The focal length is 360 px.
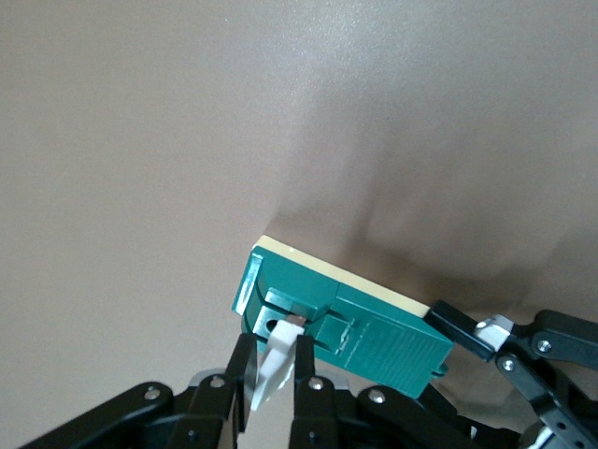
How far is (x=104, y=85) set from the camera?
0.689ft

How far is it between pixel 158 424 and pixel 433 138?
167mm

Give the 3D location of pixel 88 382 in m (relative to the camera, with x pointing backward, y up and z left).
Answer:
(-0.295, -0.129, 0.176)

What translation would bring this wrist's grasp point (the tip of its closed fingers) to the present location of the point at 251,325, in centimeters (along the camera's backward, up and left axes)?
(-2.5, 0.8, 1.5)

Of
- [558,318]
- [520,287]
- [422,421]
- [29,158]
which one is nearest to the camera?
[422,421]

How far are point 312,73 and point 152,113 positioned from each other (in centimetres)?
9.6

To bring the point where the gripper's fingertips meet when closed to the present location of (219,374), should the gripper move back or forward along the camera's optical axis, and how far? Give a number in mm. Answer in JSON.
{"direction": "back", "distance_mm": 40}

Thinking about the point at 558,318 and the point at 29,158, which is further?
the point at 29,158

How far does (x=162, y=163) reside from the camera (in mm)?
218

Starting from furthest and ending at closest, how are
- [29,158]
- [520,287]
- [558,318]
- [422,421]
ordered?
[29,158] → [520,287] → [558,318] → [422,421]

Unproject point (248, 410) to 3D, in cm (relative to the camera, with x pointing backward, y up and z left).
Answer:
(-13.7, -7.0, 2.0)

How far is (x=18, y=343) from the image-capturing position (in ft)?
0.976

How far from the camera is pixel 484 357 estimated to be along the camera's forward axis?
0.599ft

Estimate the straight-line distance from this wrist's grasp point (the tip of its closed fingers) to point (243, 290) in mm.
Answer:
52

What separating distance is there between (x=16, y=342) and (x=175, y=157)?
228mm

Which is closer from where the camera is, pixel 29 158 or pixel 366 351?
pixel 366 351

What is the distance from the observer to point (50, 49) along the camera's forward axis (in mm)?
210

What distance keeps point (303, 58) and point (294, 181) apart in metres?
0.064

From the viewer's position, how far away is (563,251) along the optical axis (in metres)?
0.186

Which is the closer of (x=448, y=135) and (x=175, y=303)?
(x=448, y=135)

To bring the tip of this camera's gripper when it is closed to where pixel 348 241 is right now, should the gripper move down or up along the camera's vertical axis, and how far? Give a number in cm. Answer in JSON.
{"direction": "up", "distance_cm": 5.1}

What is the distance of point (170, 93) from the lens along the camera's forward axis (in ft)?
0.666

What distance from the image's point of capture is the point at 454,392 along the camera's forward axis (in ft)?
0.744

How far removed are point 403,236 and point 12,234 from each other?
0.274 m

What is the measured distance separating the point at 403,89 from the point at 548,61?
0.209ft

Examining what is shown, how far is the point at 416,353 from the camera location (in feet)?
0.628

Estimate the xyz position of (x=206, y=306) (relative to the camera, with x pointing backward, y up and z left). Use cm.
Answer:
(-24.5, -5.5, 6.4)
